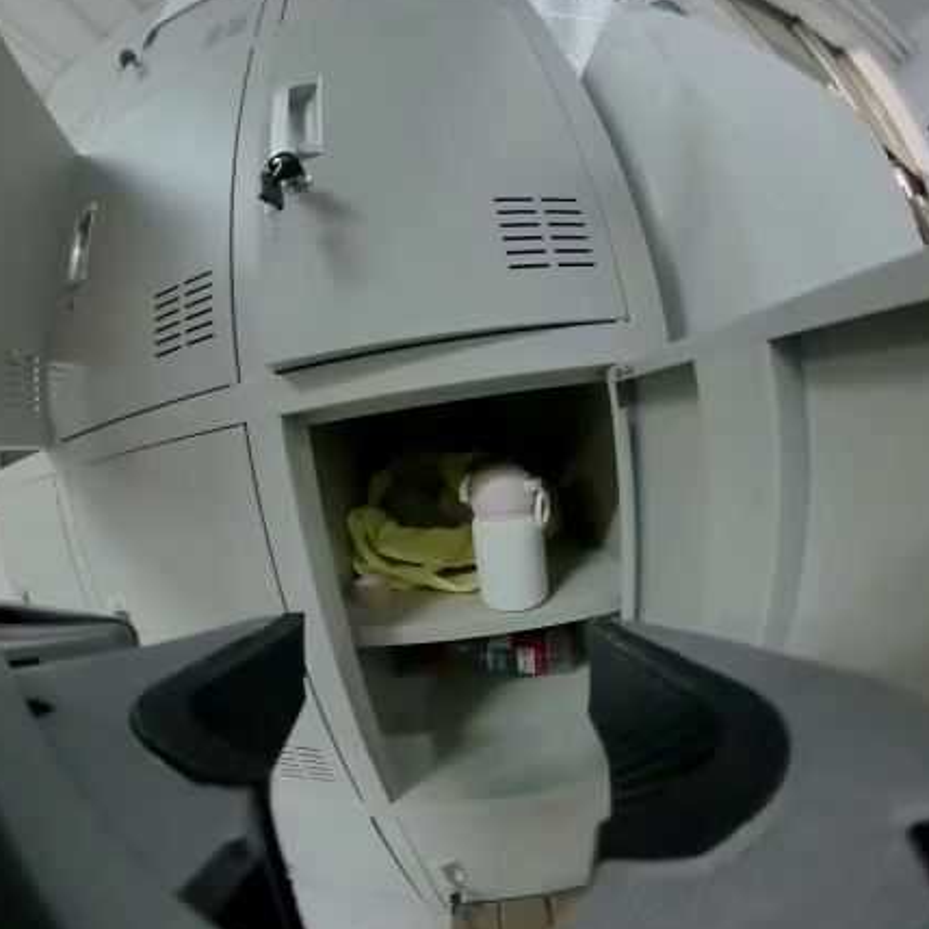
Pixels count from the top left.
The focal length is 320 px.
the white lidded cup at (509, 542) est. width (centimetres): 7.1
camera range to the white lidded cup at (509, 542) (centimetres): 28.9
